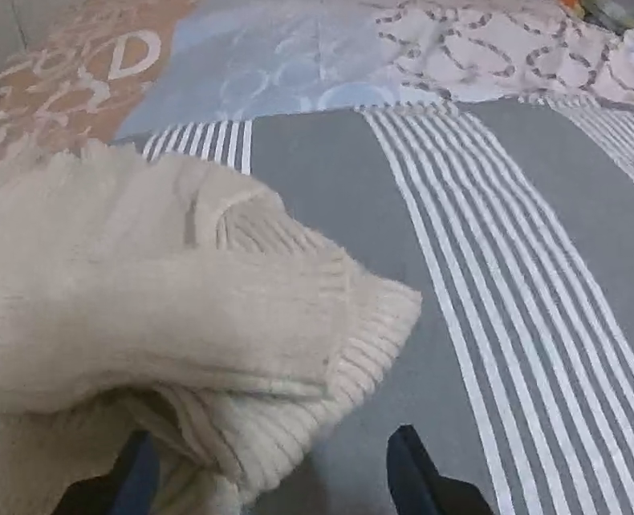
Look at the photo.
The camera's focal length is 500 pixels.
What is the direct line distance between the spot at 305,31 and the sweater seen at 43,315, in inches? Approximately 35.9 in
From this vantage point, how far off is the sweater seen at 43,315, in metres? Approximately 0.181 m
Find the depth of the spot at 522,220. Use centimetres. Approximately 26.6 cm
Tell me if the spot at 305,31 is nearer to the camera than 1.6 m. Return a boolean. True
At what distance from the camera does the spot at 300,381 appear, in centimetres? Approximately 14.2 cm
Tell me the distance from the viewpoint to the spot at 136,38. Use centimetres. Approximately 110.1 cm
